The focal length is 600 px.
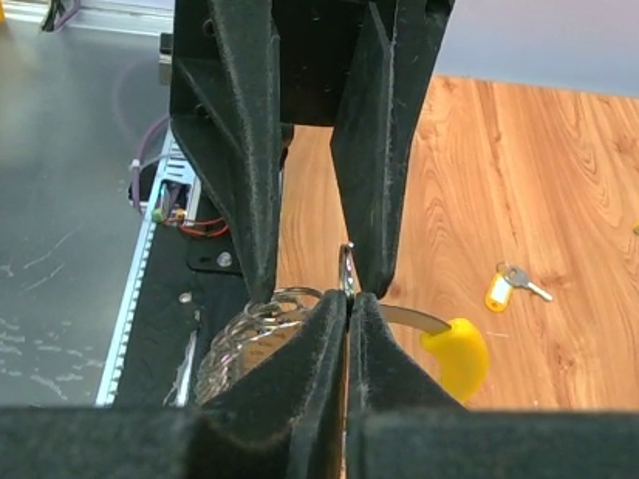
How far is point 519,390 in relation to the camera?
528mm

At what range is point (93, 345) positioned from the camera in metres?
0.521

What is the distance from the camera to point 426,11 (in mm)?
163

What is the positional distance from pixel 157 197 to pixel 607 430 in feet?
2.037

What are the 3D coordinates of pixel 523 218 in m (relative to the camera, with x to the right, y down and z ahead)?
(0.228, -0.023, 0.653)

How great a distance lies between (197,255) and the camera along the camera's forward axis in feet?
1.901

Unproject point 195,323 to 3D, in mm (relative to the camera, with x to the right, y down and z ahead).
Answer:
(-107, 74, 540)

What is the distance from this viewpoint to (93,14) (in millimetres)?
791

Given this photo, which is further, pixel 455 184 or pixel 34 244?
pixel 455 184

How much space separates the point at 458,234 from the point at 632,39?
435 millimetres

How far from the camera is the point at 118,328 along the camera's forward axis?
0.533m

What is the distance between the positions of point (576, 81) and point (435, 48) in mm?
802

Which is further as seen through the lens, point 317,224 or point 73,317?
point 317,224

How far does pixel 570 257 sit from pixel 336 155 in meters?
0.498

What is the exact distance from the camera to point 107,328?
0.532 metres

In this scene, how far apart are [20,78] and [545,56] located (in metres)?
0.677

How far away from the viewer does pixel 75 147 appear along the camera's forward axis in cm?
65.5

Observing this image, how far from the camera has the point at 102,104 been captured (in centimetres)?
69.8

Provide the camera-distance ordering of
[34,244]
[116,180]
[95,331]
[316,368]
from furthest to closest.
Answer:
[116,180]
[34,244]
[95,331]
[316,368]

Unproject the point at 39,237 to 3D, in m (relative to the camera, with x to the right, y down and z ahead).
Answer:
(-0.258, -0.002, 0.581)

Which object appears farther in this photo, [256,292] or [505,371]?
[505,371]

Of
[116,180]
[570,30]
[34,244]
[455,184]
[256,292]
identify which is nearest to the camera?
[256,292]

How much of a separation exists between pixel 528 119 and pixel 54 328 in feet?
1.938
